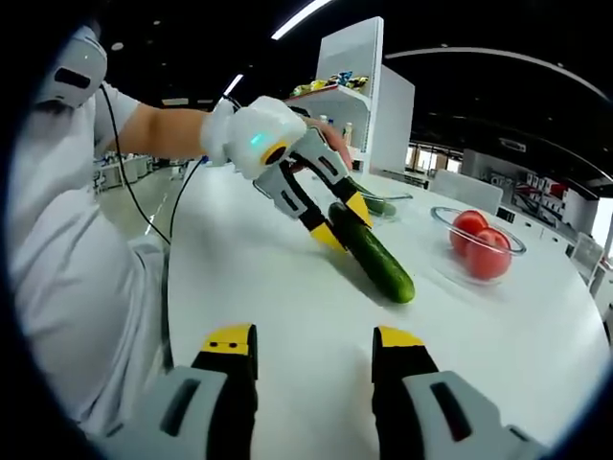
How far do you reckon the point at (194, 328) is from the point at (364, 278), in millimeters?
168 mm
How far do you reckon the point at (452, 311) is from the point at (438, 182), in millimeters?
1178 mm
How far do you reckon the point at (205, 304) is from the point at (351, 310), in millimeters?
125 mm
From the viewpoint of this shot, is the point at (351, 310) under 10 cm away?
no
